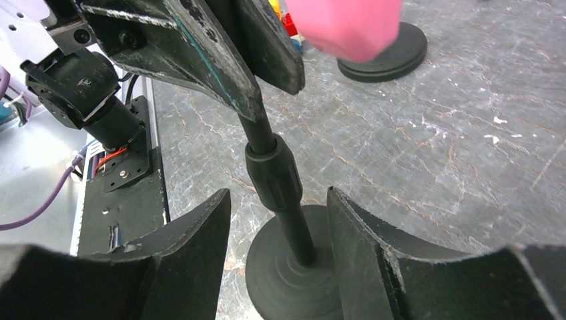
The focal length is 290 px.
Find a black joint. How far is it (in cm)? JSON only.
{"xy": [271, 167], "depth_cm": 13.2}
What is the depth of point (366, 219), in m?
0.099
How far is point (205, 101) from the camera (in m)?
0.452
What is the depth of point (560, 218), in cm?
21.5
